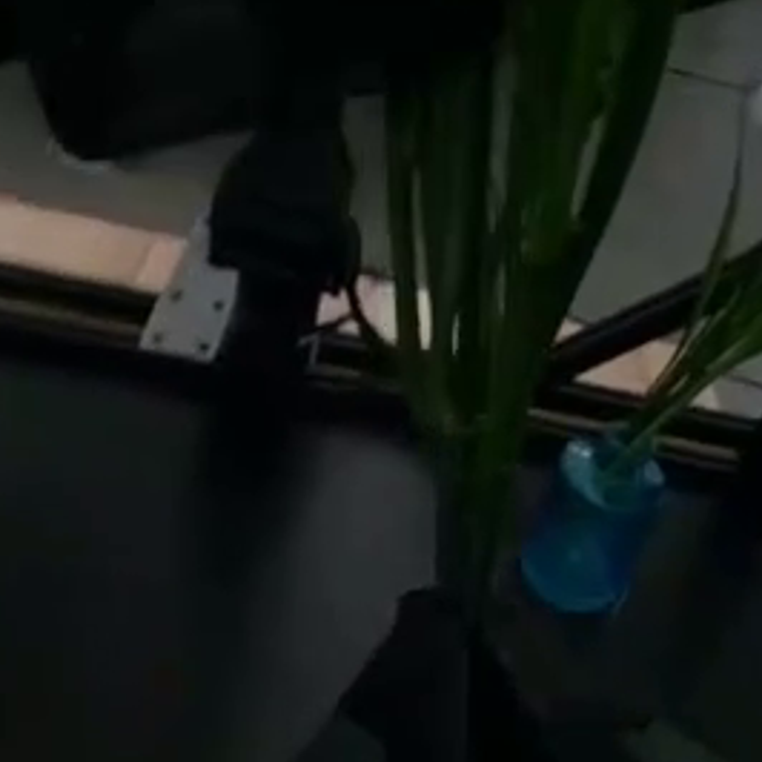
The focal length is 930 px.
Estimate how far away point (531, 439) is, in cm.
63.0
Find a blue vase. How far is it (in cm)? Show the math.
Location: (597, 517)
Edges: (542, 507), (640, 548)
Size in the image = sqrt((640 - 542)**2 + (548 - 507)**2) = 106 px
Physical size ~ 5.7 cm
Depth = focal length * physical size / size in the image = 930 * 5.7 / 106 = 50.0 cm
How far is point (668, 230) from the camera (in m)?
2.86
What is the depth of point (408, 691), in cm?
7.9
